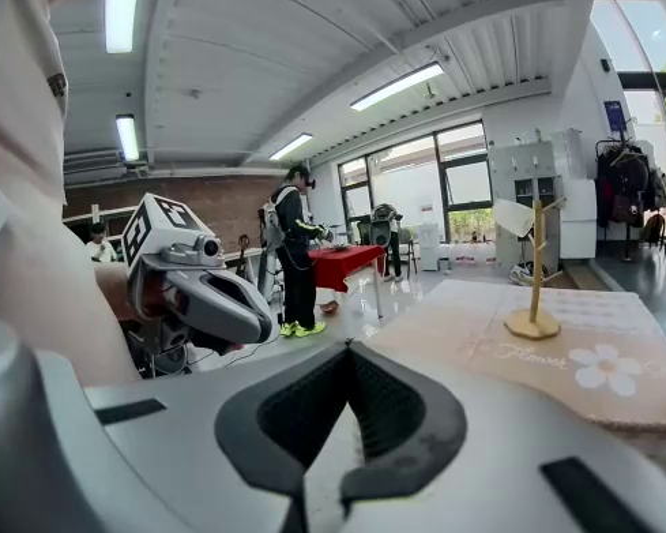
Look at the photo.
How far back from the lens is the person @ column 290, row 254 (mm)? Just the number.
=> 1786
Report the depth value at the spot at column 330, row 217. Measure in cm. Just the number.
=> 520.3
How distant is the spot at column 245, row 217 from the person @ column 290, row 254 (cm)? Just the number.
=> 336.6
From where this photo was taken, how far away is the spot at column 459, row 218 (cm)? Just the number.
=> 329.2
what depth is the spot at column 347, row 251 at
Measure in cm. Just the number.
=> 197.9
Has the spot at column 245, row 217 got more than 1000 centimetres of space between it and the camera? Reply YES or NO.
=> NO
